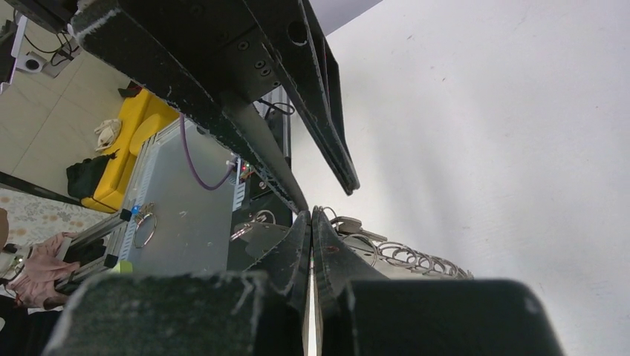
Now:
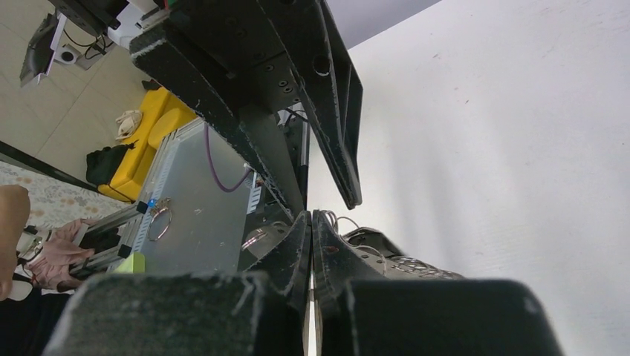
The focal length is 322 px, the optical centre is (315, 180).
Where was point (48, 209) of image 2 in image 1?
[30, 227]
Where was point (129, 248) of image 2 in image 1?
[116, 258]
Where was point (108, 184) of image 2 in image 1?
[91, 197]
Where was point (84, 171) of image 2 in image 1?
[65, 186]
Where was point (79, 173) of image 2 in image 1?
[60, 188]
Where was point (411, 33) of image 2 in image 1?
[384, 16]
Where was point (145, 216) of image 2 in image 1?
[129, 223]
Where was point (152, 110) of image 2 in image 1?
[131, 117]
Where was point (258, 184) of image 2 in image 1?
[242, 180]
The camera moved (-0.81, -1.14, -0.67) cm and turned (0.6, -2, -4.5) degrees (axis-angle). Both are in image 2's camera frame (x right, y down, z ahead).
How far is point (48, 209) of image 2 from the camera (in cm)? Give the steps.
Match in image 1: (30, 227)
Lens distortion: small
Corrected for the turn = (30, 227) rotated by (-0.6, 2, 4.5) degrees = (46, 208)
Parallax in x = 46 - 48 = -2 px, too small to triangulate
Depth ≈ 200.7 cm
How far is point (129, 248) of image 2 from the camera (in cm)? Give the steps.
Match in image 1: (116, 258)
Lens distortion: small
Corrected for the turn = (116, 258) rotated by (-0.6, 2, 4.5) degrees = (125, 245)
Parallax in x = 125 - 129 = -4 px, too small to triangulate
Depth ≈ 76.2 cm
